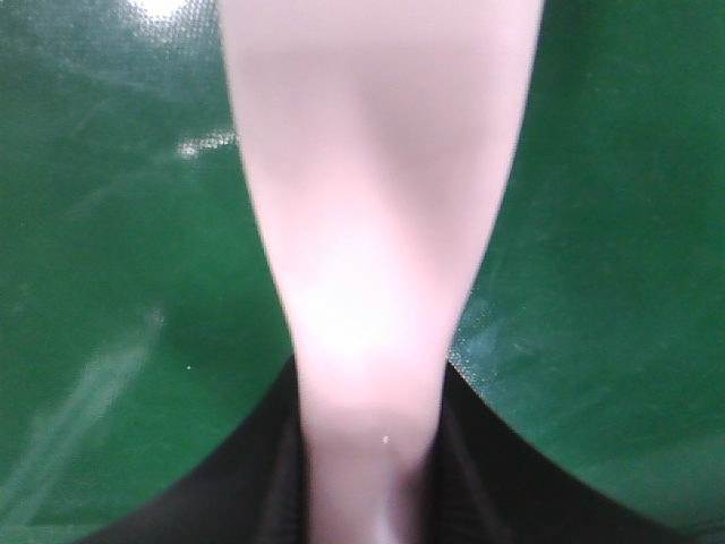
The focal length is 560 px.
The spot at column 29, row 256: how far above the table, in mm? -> 0 mm
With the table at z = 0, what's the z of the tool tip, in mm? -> 38 mm
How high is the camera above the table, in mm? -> 133 mm
